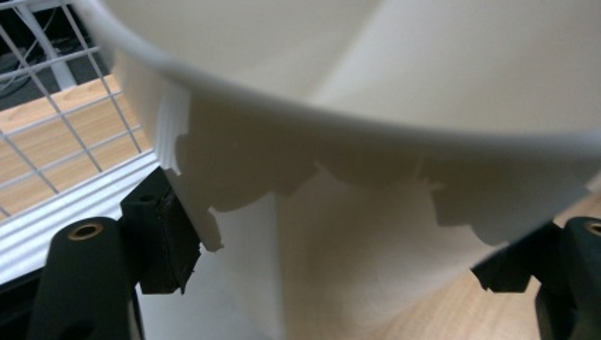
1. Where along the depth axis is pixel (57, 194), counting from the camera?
0.183 meters.
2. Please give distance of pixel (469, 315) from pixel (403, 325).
0.035 meters.
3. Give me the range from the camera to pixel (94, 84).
0.281 meters.
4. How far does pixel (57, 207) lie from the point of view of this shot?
0.176 meters.
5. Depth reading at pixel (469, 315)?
0.152 meters.
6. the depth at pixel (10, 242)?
0.161 meters.
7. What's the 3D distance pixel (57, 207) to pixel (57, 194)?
0.012 meters.
